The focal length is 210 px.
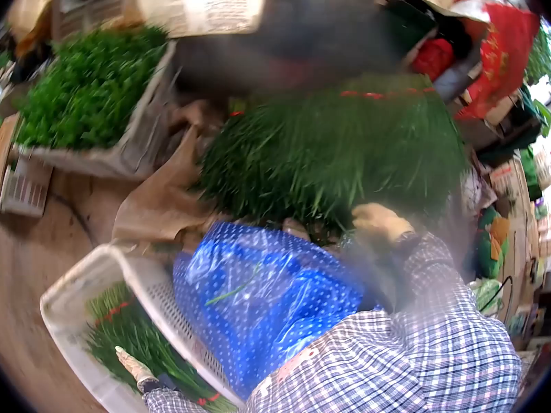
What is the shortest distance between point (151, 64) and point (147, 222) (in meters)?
0.497

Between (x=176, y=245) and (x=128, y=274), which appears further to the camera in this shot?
(x=176, y=245)

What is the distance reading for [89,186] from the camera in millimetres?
652

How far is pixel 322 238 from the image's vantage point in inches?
31.40

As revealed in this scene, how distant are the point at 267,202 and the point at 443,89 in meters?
0.799

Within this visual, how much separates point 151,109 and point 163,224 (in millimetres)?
366

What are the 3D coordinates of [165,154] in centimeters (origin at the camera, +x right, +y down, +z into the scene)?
(-39.2, -18.1, 66.3)

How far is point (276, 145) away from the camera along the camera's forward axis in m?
0.660

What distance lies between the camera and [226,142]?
2.437 feet

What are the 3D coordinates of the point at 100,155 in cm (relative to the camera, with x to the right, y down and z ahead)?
(-44.0, -12.0, 38.2)

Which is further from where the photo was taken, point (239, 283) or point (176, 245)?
point (176, 245)

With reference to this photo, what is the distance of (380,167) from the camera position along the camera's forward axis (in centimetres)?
59.5

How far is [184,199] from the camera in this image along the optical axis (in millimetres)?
688

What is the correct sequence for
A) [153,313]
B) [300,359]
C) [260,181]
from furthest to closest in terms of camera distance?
[260,181]
[153,313]
[300,359]

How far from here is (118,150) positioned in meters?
0.387

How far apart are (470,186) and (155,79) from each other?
1.855 metres

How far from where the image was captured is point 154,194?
25.45 inches

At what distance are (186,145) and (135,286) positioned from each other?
0.477 meters

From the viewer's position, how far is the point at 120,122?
35.6 cm

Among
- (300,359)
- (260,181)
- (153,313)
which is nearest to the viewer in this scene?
(300,359)

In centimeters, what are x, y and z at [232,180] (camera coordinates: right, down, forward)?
(-14.5, -8.6, 69.5)

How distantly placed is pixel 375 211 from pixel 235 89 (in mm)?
672
